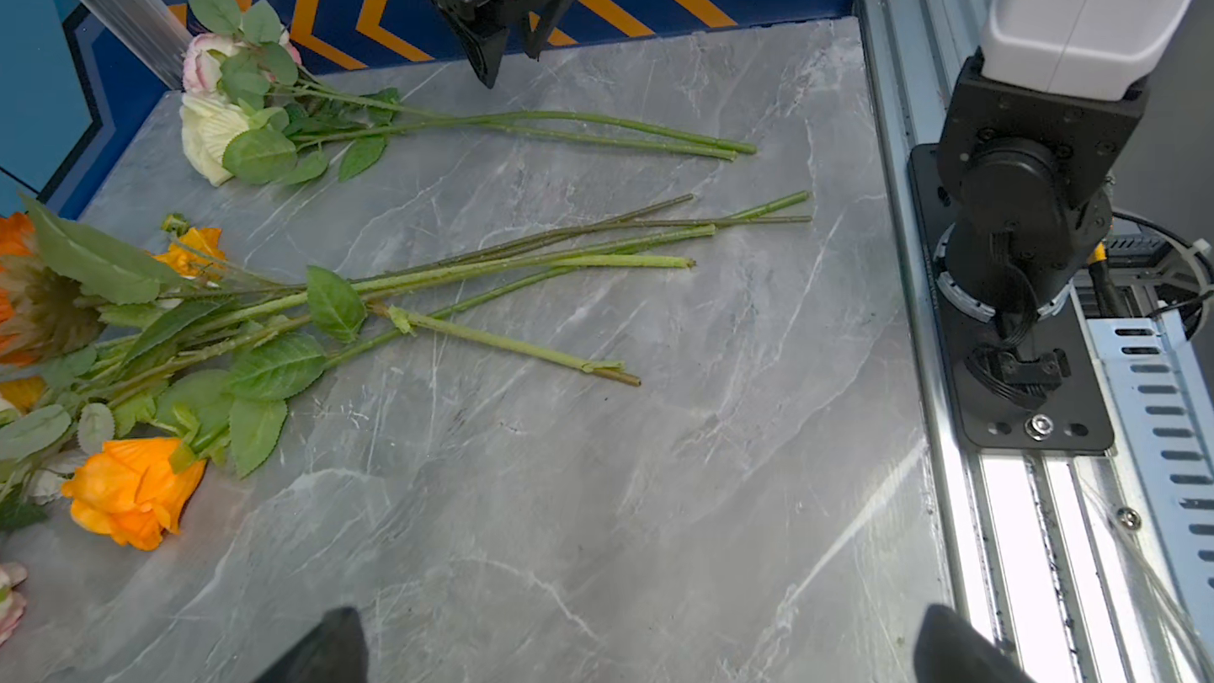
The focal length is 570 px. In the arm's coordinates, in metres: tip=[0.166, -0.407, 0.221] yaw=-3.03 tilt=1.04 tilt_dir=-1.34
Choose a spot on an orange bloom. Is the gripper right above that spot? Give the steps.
Orange bloom: pixel (126, 488)
Spot straight below the gripper: (722, 676)
Gap right in the picture ≈ -0.333 m
Gap up in the picture ≈ 0.091 m
Picture right, in the arm's axes = (cos(yaw), sin(yaw)) = (cos(-3.03), sin(-3.03)) = (-0.994, -0.111)
Picture up, in the arm's axes = (-sin(yaw), cos(yaw)) = (0.111, -0.994)
Move = gap right * picture right + gap up * picture up = -0.333 * (-0.994, -0.111) + 0.091 * (0.111, -0.994) = (0.341, -0.053) m
New position = tip + move = (0.166, -0.407) + (0.341, -0.053) = (0.507, -0.460) m
Length of the move = sqrt(0.341^2 + (-0.053)^2) = 0.345 m
Lined up (within 0.02 m)? 0.345 >= 0.02, so no
